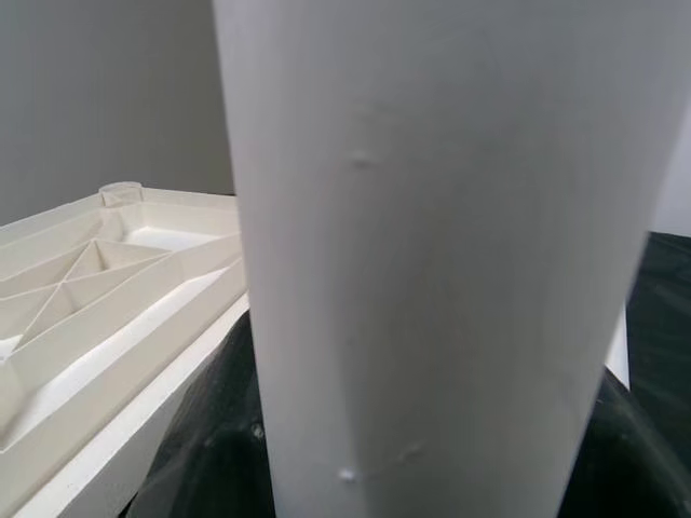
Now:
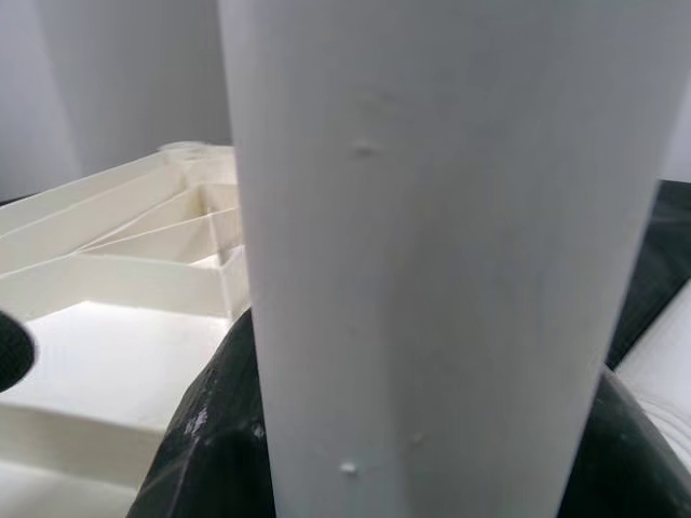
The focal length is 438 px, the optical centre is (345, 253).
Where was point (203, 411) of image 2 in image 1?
on the gripper
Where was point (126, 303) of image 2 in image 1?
out of view
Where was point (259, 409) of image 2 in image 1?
on the gripper
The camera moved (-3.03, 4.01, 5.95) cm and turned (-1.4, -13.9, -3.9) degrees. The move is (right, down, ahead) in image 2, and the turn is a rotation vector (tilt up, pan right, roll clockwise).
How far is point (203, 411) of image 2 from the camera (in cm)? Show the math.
In image 1: it moves with the camera, so can't triangulate
Depth by eye ≈ 6.1 cm
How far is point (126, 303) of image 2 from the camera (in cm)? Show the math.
In image 1: out of view, so can't triangulate
Depth by eye ≈ 29.6 cm
